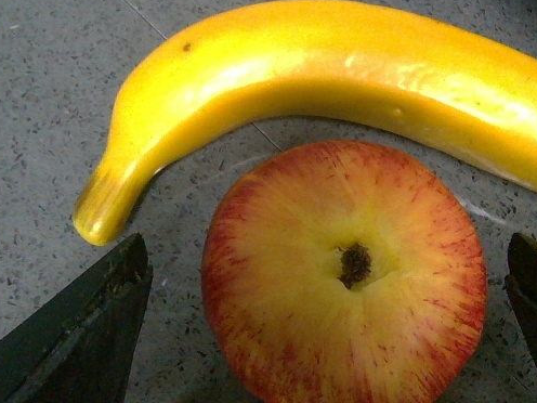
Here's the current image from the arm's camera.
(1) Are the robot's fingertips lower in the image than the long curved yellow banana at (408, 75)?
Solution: yes
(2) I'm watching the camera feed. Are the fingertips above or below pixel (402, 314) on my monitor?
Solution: above
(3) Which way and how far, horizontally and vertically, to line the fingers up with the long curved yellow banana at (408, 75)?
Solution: 0.031 metres to the right, then 0.022 metres up
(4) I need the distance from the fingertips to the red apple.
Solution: 0.016 metres
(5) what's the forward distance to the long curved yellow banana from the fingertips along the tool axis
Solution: 0.051 metres
